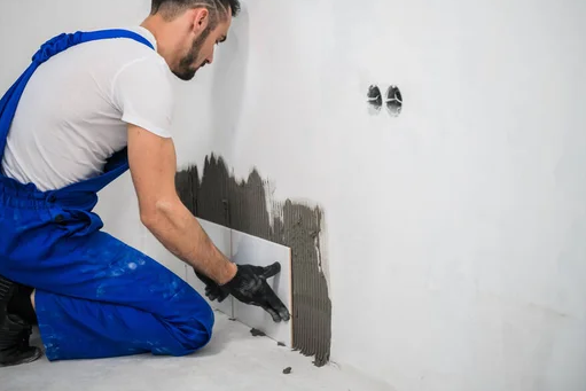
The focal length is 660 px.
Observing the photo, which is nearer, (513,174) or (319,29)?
(513,174)

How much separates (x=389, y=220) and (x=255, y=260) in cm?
64

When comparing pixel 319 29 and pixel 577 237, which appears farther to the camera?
pixel 319 29

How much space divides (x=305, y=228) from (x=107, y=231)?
101 cm

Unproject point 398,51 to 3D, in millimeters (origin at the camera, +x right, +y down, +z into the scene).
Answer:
(246, -337, 1535)

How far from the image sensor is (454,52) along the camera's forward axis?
4.59 feet

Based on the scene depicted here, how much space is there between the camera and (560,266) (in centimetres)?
127

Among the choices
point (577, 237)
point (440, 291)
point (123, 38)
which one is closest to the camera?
point (577, 237)

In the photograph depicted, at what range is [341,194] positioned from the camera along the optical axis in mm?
1776

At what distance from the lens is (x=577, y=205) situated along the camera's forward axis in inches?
48.2

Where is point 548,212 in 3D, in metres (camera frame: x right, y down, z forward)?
(0.49, 0.03, 1.27)

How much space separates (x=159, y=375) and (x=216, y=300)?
59cm

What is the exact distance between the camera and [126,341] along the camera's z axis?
6.44 feet

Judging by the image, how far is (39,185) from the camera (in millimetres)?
1870

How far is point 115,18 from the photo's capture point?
2.51m

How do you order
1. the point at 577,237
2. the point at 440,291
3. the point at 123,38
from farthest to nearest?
the point at 123,38 → the point at 440,291 → the point at 577,237

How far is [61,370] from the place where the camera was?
1.89 m

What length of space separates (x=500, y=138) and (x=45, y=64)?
128 cm

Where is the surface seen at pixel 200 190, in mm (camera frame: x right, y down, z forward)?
(-343, -17, 2434)

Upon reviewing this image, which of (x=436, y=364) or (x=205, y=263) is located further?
(x=205, y=263)

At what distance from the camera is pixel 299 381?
1796 mm

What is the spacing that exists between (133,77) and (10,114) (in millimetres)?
421

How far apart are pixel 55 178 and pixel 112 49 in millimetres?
407
